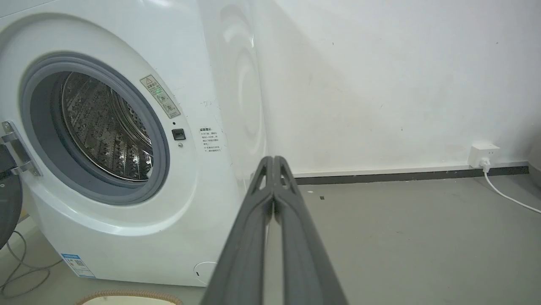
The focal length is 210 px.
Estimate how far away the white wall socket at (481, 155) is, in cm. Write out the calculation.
Physical size ≈ 10.4 cm
Edges: (470, 152), (496, 159)
Size in the image = √((496 − 470)² + (159 − 152)²) = 27 px
Distance from the camera = focal length × physical size / size in the image = 210 × 10.4 / 27 = 80.9 cm
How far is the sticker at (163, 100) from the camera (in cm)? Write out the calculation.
Physical size ≈ 8.3 cm
Edges: (145, 77), (176, 115)
Size in the image = √((176 − 145)² + (115 − 77)²) = 49 px
Distance from the camera = focal length × physical size / size in the image = 210 × 8.3 / 49 = 35.6 cm
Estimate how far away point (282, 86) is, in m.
0.820
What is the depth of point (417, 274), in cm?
56.9
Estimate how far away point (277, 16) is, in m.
0.717
